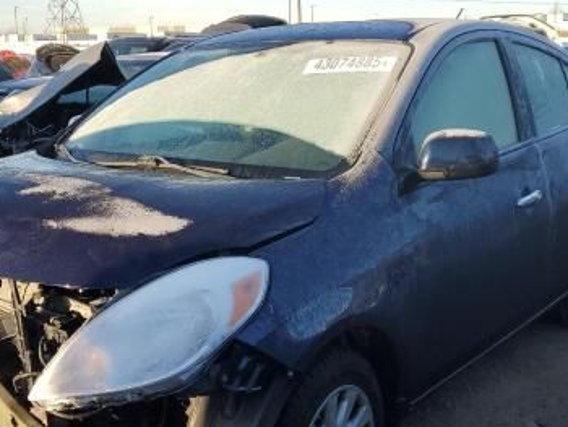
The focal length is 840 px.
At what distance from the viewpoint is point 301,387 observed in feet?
8.07

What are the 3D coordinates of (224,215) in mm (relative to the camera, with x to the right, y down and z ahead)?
(-181, 5, 2557)

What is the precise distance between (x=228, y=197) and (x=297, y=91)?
851mm

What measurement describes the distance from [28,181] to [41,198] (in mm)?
280

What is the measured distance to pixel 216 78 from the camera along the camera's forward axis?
12.1 feet

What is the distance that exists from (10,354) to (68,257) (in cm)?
50

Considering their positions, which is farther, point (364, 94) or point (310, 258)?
point (364, 94)

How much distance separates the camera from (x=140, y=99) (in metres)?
3.84

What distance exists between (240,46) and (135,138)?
2.30 feet

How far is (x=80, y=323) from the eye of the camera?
243 cm

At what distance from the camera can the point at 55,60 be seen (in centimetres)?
1066

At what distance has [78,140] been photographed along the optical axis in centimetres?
373

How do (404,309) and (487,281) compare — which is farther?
(487,281)

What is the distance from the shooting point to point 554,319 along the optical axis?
16.7 ft

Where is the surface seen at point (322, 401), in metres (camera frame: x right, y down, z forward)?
(0.12, 0.57, 2.53)

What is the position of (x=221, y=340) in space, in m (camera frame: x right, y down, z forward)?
(-0.17, 0.34, 2.22)

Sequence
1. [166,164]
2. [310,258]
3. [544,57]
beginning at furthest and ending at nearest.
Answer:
[544,57]
[166,164]
[310,258]

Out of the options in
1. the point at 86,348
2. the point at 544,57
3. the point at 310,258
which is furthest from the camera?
the point at 544,57

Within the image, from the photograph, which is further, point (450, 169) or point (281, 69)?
point (281, 69)

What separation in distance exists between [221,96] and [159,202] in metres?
1.00

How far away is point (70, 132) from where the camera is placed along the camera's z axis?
12.7 feet

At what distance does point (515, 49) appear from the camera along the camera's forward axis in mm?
4159

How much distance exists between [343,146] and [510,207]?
949mm
